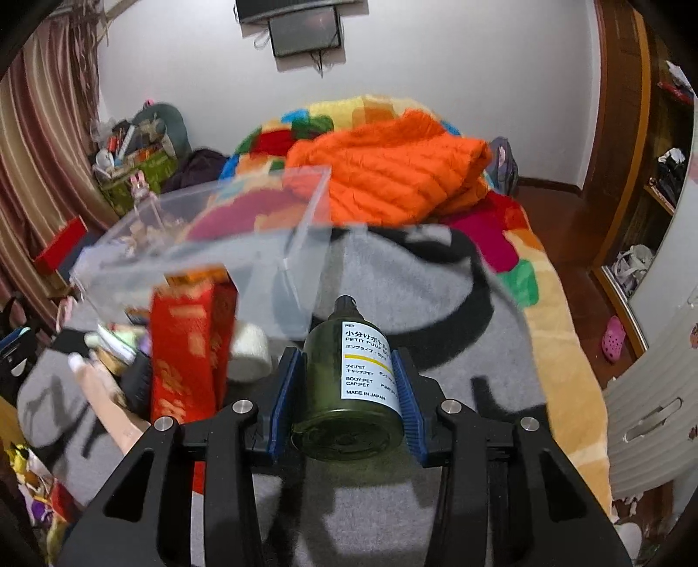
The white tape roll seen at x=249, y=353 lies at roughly 0.146 meters from the camera.
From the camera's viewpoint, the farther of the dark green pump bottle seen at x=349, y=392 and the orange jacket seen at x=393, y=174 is the orange jacket.
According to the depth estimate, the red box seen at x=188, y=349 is 0.126 meters from the camera.
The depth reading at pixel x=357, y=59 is 1.164 meters.
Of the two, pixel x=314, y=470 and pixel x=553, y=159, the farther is pixel x=553, y=159.
